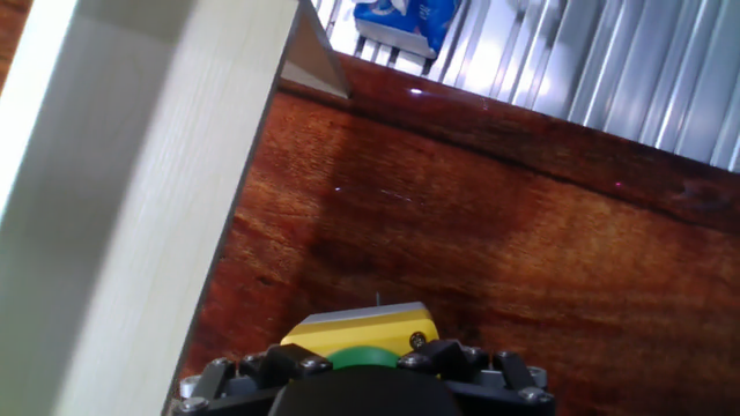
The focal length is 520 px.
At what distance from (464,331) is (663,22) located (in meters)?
0.38

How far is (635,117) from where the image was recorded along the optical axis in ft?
1.77

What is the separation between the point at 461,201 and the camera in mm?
540

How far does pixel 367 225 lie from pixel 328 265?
0.187 ft

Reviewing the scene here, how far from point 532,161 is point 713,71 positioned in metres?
0.21

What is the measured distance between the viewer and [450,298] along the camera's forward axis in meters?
0.54

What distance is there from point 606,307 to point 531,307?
0.248 feet

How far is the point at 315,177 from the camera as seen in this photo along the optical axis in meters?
0.54

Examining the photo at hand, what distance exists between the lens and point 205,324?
543mm

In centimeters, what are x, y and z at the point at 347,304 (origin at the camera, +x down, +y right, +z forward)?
(10.5, -2.7, 54.0)

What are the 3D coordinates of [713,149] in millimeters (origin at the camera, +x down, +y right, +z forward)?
(-55, 348, 536)

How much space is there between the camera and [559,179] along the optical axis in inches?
21.19

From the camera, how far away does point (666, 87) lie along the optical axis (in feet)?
1.77

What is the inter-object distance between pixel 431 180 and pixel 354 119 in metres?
0.10

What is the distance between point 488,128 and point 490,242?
11.7 cm

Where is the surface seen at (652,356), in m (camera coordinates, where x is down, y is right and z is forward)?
(0.156, 0.283, 0.533)

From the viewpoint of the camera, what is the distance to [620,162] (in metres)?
0.54

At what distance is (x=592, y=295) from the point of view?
1.756 feet
